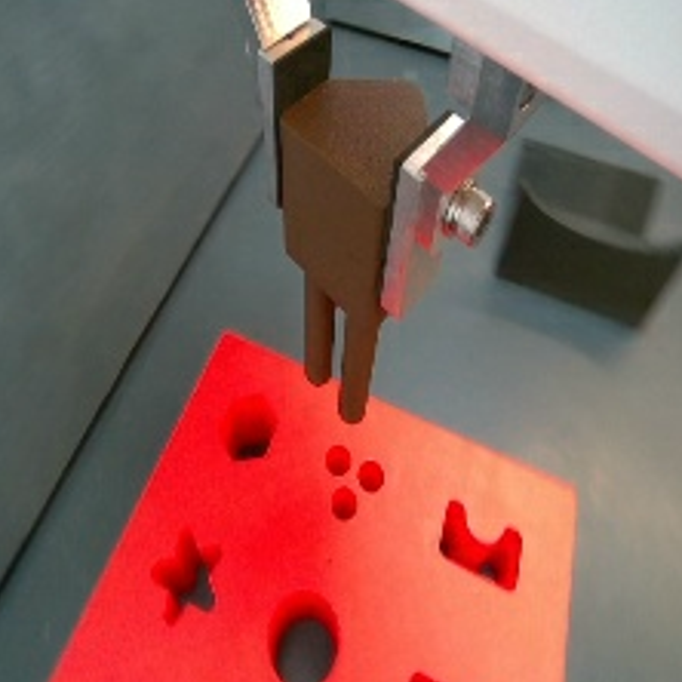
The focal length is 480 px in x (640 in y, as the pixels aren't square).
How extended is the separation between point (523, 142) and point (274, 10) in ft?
1.237

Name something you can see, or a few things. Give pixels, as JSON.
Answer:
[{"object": "red block", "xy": [210, 591]}]

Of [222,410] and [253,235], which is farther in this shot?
[253,235]

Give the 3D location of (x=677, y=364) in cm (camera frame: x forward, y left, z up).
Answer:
(38.3, -26.0, -1.3)

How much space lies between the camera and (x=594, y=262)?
0.373 metres

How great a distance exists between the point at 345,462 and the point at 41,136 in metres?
0.272

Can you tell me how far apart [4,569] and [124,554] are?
10.0 centimetres

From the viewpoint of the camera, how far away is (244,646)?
238 mm

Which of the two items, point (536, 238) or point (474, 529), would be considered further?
point (536, 238)

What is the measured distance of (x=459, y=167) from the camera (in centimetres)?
10.5

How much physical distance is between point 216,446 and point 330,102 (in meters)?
0.193

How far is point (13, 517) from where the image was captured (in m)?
0.294

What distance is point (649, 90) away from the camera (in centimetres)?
6.2

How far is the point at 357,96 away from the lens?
5.43 inches

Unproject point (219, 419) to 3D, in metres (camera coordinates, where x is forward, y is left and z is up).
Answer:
(0.293, 0.074, -0.036)

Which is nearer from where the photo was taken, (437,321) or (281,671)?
(281,671)

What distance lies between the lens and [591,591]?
1.005ft

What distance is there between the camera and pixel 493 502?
27.7cm
